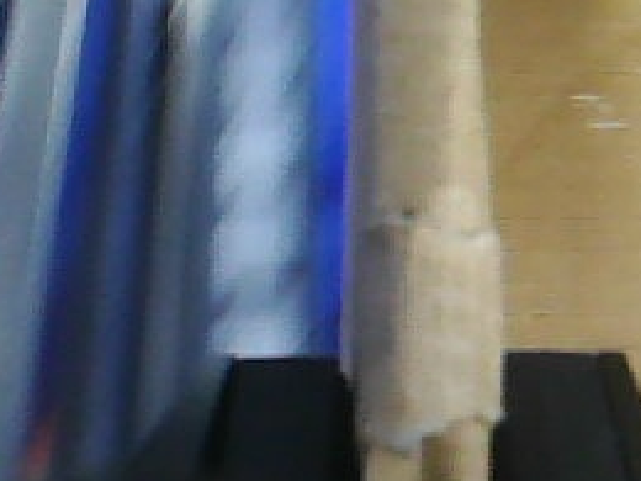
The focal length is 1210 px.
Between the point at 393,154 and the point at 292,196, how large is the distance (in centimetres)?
25.1

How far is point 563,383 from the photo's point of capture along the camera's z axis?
97mm

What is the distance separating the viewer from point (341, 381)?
0.101 metres

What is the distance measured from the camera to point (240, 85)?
0.374 metres

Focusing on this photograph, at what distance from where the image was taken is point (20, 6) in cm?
41.6

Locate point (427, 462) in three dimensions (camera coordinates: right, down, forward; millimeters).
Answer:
(8, 16, 91)

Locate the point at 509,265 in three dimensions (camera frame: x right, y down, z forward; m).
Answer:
(0.046, 0.006, 0.298)

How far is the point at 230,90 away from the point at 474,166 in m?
0.287

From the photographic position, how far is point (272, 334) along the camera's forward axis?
339mm

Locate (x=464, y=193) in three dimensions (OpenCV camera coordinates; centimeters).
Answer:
(1.1, -0.4, 9.5)

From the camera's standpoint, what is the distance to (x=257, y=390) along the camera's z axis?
0.335 ft

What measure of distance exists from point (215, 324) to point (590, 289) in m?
0.111

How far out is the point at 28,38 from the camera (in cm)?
41.0

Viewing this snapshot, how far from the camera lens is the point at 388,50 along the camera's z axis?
99 millimetres

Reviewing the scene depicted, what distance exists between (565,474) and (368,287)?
2.0 cm

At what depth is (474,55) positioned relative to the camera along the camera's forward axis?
0.324 ft
